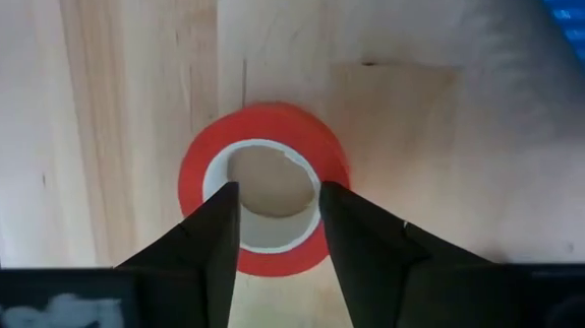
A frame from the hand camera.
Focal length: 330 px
You point straight at the red tape roll @ (278,123) after moving 0.4 cm left and 2.4 cm up.
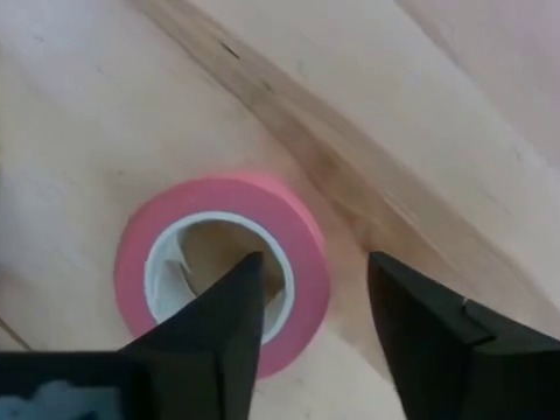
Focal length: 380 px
You point straight at the red-rimmed tape roll @ (245,198) after moving 2.2 cm left and 2.4 cm up.
